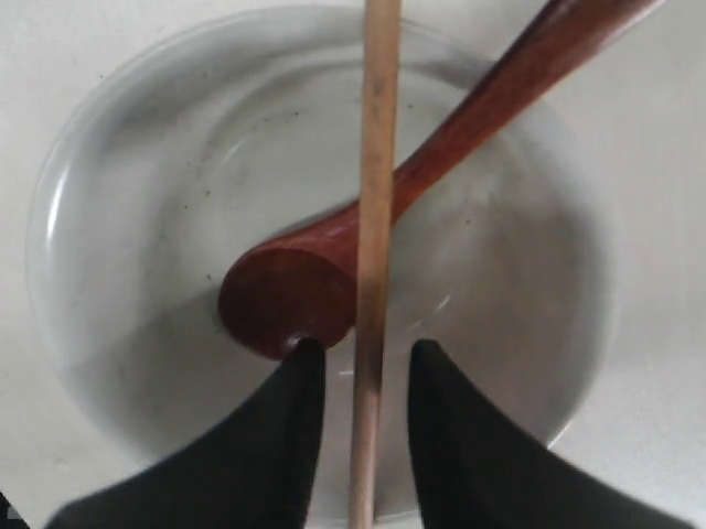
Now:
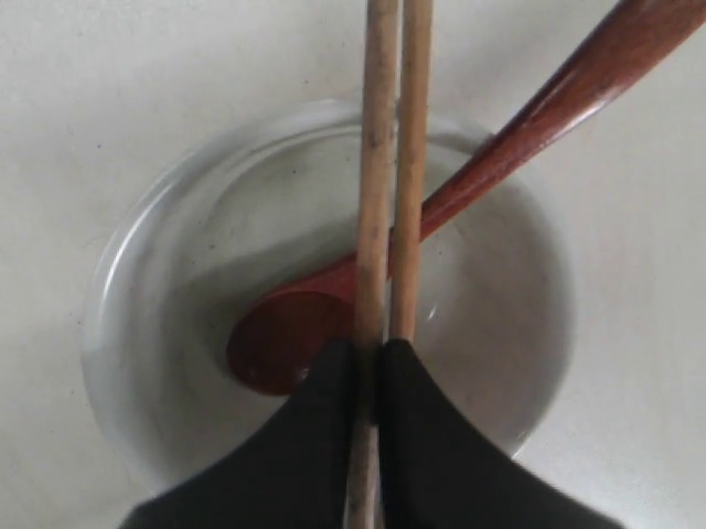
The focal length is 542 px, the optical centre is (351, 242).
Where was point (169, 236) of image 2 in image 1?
[138, 173]
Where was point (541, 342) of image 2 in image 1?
[564, 338]
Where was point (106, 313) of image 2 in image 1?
[53, 248]
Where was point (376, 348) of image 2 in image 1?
on the gripper
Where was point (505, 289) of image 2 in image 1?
[533, 270]
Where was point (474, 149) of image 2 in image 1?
[472, 85]
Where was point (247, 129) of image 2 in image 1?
[190, 48]
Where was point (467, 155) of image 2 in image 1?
[467, 94]
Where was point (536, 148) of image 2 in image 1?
[546, 83]
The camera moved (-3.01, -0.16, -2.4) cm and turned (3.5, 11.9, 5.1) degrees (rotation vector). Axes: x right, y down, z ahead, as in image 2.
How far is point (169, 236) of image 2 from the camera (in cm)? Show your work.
Match in image 1: (138, 173)
Lens distortion: small
With the camera's turn undone = (138, 173) rotated by (-3.5, -11.9, -5.1) degrees = (-9, 227)
Disparity in x = -9 - 169 = -178 px
Pixels from centre = -9 - 351 = -360 px
Depth = (focal length * move right - pixels from centre * move ahead) / disparity = (542 * (-3.01) - (-360) * (-2.4)) / (-178) = (-1631.42 - 864) / (-178) = -2495.42 / (-178) = 14.0 cm
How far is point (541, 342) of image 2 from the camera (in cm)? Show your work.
Match in image 1: (564, 338)
Lens distortion: small
With the camera's turn undone = (564, 338) rotated by (-3.5, -11.9, -5.1) degrees = (453, 352)
Disparity in x = 453 - 541 = -88 px
Pixels from centre = 453 - 351 = 102 px
Depth = (focal length * move right - pixels from centre * move ahead) / disparity = (542 * (-3.01) - 102 * (-2.4)) / (-88) = (-1631.42 - (-244.8)) / (-88) = -1386.62 / (-88) = 15.8 cm
